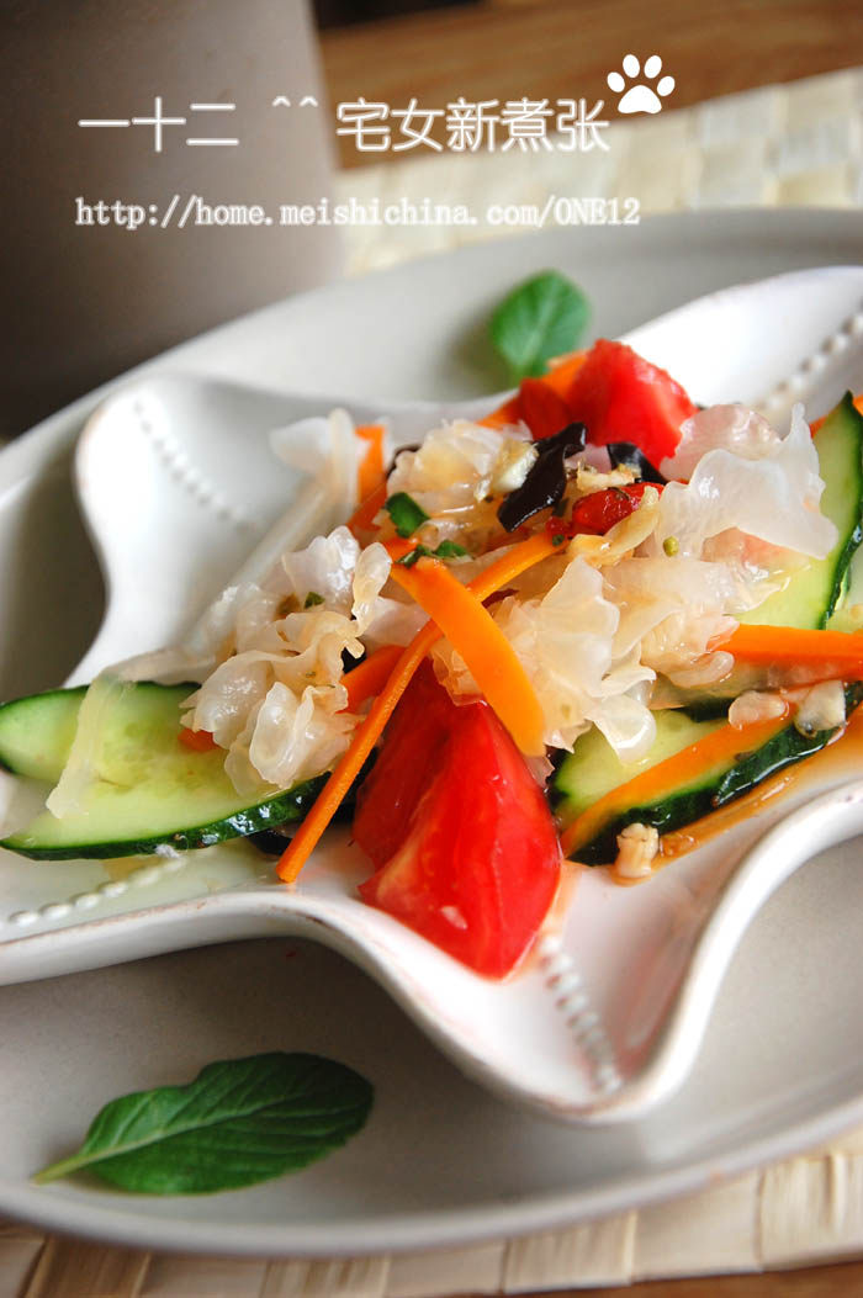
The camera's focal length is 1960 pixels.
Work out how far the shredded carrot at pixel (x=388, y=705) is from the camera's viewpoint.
0.340 metres
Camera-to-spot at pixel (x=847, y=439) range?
0.367 metres
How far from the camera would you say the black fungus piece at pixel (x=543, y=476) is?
0.361 metres
